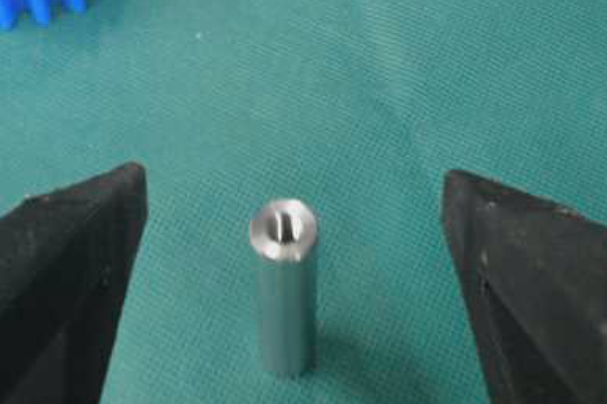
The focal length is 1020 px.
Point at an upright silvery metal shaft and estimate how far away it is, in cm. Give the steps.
Pixel: (280, 290)
Edges: (257, 288), (316, 288)
Span in the image = 316 − 257 = 59 px
Real span ≈ 1.1 cm
Depth = focal length × real span / span in the image = 1020 × 1.1 / 59 = 19.0 cm
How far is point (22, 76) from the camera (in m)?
0.253
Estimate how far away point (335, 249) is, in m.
0.224
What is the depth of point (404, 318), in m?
0.214
